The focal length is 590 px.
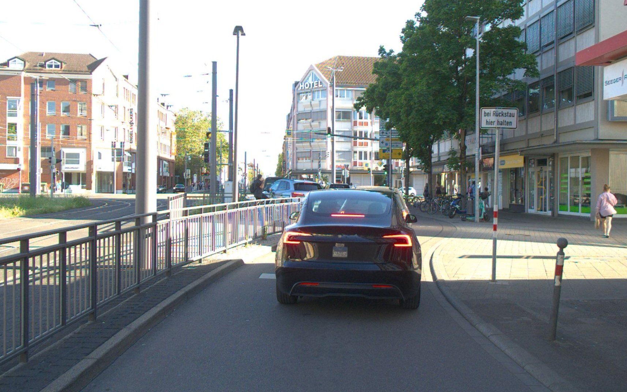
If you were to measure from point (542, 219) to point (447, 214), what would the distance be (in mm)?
5607

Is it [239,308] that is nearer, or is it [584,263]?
[239,308]

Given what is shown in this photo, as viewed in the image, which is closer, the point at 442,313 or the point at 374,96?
the point at 442,313

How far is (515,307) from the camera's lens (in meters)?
7.40

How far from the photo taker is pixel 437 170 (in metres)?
45.7

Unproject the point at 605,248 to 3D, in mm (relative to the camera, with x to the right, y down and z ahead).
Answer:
(7317, 1257, 14933)

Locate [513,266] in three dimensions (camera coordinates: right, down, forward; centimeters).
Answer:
(381, 127, 1131)

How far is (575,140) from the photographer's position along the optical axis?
23823mm

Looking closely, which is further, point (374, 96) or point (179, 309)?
point (374, 96)

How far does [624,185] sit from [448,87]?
10029 mm

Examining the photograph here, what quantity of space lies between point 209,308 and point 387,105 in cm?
2821

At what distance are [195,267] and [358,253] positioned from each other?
3.89 meters

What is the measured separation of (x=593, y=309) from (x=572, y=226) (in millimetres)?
17291

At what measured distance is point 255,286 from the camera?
8.94 metres

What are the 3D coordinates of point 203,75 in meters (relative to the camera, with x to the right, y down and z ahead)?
(-4.81, -5.04, 25.78)

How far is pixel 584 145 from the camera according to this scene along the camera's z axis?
24562 millimetres

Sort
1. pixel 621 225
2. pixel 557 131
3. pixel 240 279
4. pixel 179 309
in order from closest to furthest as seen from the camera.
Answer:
pixel 179 309
pixel 240 279
pixel 621 225
pixel 557 131

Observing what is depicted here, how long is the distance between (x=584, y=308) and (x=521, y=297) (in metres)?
0.99

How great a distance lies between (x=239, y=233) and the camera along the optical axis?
12.4m

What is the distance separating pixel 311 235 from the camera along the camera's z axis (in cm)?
704

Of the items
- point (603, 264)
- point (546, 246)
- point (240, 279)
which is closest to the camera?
point (240, 279)

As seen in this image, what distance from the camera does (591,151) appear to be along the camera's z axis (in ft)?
86.0

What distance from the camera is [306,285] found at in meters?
6.89
